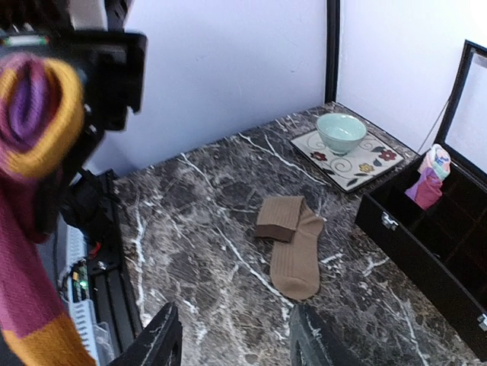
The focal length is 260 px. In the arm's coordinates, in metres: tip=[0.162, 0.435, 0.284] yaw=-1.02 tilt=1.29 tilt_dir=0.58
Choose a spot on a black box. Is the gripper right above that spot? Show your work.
Black box: pixel (437, 244)
Going straight down, the gripper lands: below the picture
Error right in the picture ≈ 0.318 m
Error up in the picture ≈ 0.155 m
Picture right, in the arm's axes = (cos(yaw), sin(yaw)) = (cos(-1.02), sin(-1.02)) = (0.523, -0.852)
Picture up, in the arm's axes = (-sin(yaw), cos(yaw)) = (0.852, 0.523)
Move = error right · picture right + error up · picture up = 0.318 · (0.523, -0.852) + 0.155 · (0.852, 0.523) = (0.298, -0.190) m
Goal = tip + move = (0.162, 0.435) + (0.298, -0.190) = (0.460, 0.245) m
Length of the move = √(0.298² + (-0.190)²) = 0.353 m
Lined up (within 0.02 m)? 0.353 ≥ 0.02, so no
